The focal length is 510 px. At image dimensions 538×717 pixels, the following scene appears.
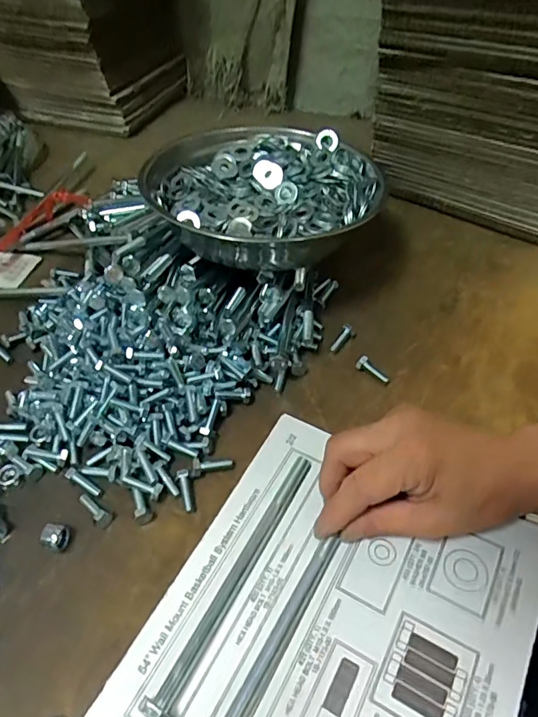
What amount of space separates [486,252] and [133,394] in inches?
15.74

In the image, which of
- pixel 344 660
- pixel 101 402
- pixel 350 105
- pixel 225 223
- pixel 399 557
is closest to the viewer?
pixel 344 660

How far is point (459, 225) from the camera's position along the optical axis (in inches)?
22.83

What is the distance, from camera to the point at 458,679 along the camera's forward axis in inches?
10.44

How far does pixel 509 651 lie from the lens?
0.885 ft

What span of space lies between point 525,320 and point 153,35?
0.737 m

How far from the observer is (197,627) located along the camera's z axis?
0.949ft

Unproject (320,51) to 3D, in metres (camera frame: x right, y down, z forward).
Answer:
(0.074, -0.439, 0.729)

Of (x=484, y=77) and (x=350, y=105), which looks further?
(x=350, y=105)

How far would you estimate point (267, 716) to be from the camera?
262 millimetres

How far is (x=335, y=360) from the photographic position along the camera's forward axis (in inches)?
18.03

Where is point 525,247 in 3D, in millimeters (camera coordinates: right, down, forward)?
(277, -120, 550)

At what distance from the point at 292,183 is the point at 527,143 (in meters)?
0.236

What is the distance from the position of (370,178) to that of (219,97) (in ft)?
1.475

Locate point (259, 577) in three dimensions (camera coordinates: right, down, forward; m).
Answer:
(-0.005, 0.132, 0.307)

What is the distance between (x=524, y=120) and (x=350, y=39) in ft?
1.070

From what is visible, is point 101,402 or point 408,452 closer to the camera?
point 408,452

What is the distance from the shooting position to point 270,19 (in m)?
0.699

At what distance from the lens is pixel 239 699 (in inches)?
10.54

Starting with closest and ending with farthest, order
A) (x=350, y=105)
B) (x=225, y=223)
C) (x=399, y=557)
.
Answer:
(x=399, y=557), (x=225, y=223), (x=350, y=105)

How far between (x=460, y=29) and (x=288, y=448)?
0.407 m

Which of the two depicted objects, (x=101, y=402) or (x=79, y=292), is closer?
(x=101, y=402)

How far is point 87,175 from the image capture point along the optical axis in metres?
0.735
